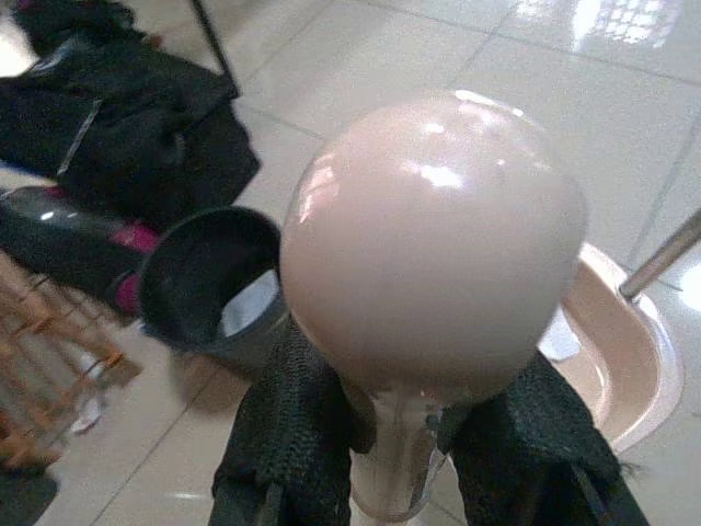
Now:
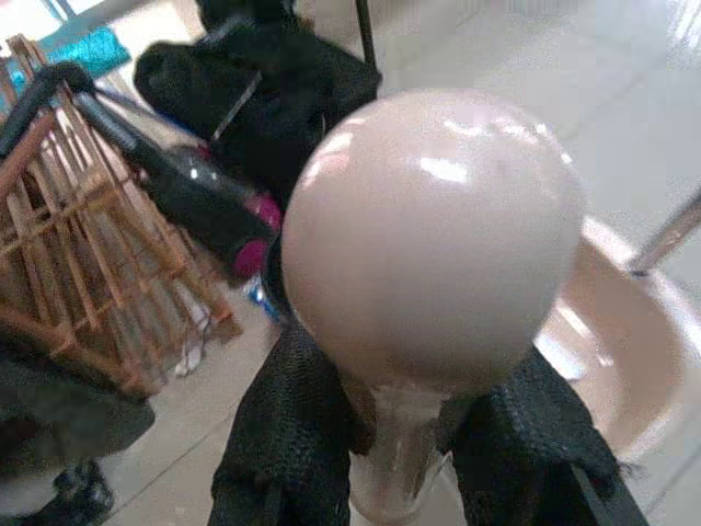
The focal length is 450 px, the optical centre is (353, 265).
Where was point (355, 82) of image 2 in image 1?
[207, 96]
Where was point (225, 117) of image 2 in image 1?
[68, 151]
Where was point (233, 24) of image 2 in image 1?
[68, 50]
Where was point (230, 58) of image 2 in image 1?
[65, 86]
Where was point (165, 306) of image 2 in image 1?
[50, 363]
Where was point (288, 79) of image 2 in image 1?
[132, 100]
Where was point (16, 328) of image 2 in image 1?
out of view
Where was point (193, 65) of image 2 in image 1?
[17, 98]
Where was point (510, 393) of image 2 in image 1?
on the gripper
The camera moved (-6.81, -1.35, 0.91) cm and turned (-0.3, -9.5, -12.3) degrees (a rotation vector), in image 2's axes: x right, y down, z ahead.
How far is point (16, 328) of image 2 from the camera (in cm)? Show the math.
In image 1: out of view, so can't triangulate
Depth ≈ 58.7 cm
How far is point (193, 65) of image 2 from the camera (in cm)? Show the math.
In image 1: (17, 98)
Lens distortion: small
With the camera's turn undone = (17, 98) rotated by (0.3, 9.5, 12.3) degrees = (158, 57)
Disparity in x = 158 - 193 = -35 px
Pixels from centre = 158 - 353 = -195 px
Depth = (focal length · move right - pixels from centre · move ahead) / disparity = (450 · (-6.81) - (-195) · 0.91) / (-35) = (-3064.5 - (-177.45)) / (-35) = -2887.05 / (-35) = 82.5 cm
